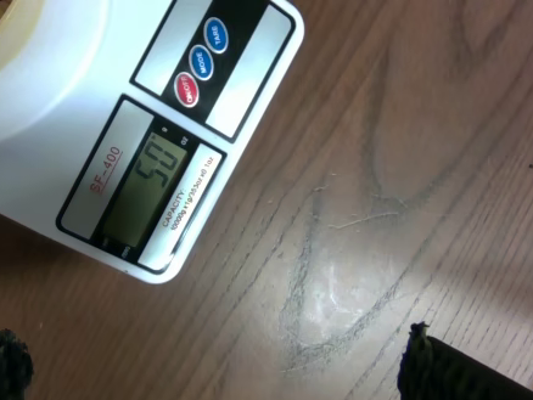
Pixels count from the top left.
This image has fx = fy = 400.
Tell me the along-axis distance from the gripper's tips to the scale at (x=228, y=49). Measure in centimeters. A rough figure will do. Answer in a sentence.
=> Counting only the direction the gripper points, the scale at (x=228, y=49) is ahead of the jaw tips by 13 centimeters.
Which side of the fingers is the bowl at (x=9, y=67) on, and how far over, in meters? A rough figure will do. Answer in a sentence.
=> To be in line with the bowl at (x=9, y=67), the fingertips should slide 0.08 meters to the left.
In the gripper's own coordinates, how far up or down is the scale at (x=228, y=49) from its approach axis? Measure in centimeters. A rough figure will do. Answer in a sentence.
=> The up/down move of the end effector in its own frame that lines it up with the scale at (x=228, y=49) is 6 centimeters up.
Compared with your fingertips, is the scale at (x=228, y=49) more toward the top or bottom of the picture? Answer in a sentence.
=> The scale at (x=228, y=49) is nearer the top of the picture than the fingertips.
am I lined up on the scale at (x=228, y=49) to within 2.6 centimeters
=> Nope.
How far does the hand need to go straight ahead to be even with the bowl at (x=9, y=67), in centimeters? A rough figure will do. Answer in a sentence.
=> Depth-wise, along the approach, the bowl at (x=9, y=67) lies in front of the fingers by 9 centimeters.
